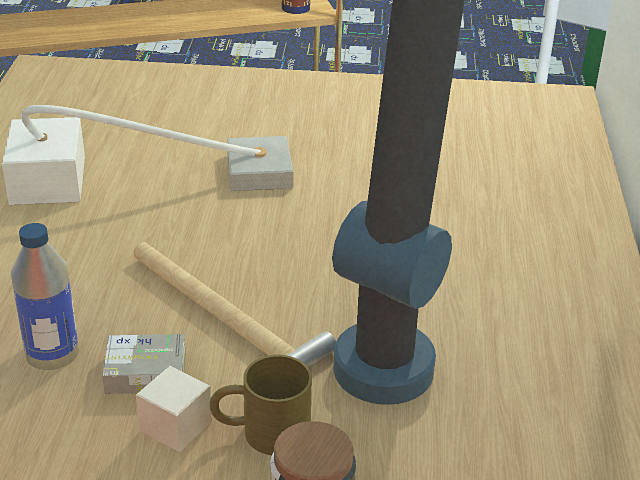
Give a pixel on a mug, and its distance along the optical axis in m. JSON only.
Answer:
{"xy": [266, 411], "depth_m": 1.137}

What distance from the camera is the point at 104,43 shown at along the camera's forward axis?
2.072 metres

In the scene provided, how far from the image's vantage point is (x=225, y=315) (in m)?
1.330

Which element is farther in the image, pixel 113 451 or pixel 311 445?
pixel 113 451

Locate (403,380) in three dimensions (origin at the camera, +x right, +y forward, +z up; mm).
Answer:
(93, 1222, -156)

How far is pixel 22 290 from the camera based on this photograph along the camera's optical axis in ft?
3.967

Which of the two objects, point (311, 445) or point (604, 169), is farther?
point (604, 169)

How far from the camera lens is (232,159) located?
63.12 inches

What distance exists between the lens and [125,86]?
6.061 ft

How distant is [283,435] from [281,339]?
248 mm

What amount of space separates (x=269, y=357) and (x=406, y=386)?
161 mm

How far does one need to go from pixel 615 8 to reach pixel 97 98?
33.78 inches

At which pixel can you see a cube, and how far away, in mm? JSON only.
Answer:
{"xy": [174, 408], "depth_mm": 1147}

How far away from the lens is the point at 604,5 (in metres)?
2.542

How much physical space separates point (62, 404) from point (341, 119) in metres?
0.737

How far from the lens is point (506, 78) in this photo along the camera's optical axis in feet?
12.541

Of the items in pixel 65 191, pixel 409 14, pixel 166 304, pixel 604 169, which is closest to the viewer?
pixel 409 14

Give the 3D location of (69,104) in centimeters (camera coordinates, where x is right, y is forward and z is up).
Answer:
(-40.9, 179.2, 22.1)

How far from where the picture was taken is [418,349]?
4.149 ft
